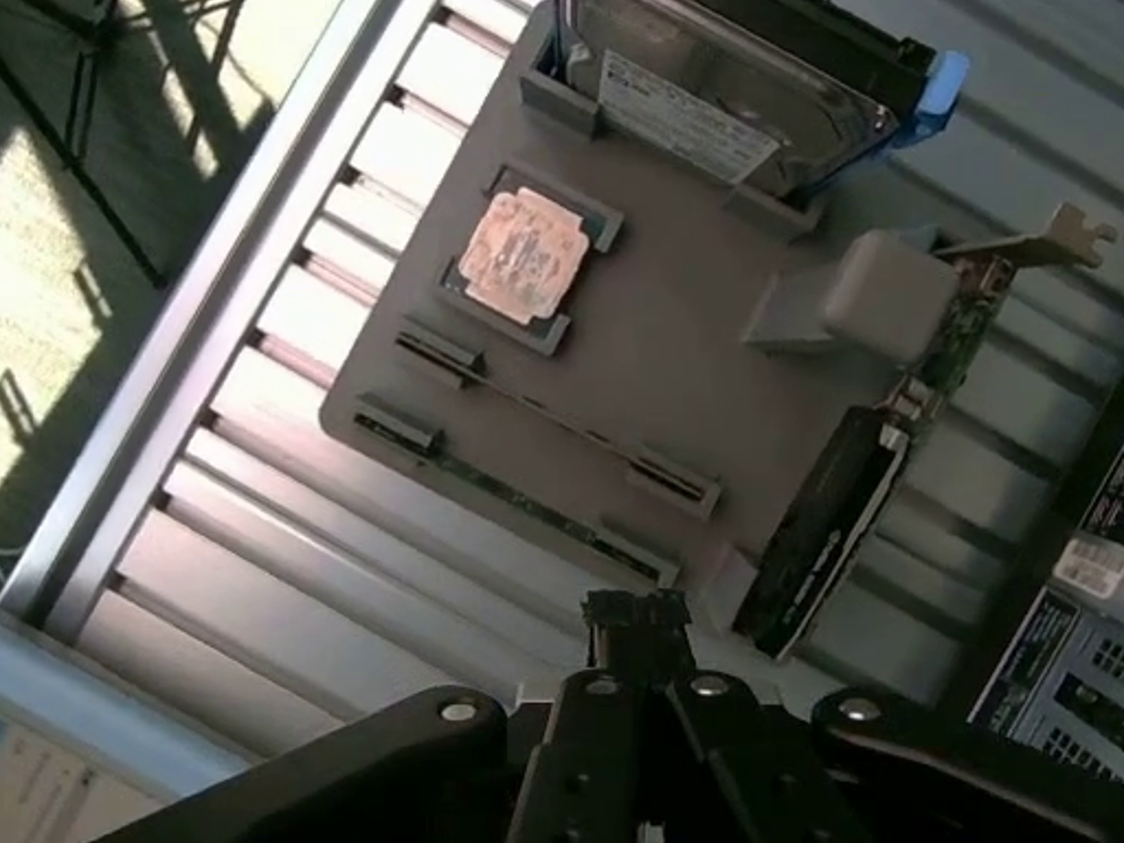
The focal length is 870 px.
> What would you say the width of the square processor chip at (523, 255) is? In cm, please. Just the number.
4.5
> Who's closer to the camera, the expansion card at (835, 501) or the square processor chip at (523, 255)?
expansion card
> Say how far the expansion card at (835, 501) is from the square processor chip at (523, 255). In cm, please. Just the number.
15.1
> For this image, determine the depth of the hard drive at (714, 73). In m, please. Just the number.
0.241
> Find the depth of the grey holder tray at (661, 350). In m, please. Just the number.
0.362
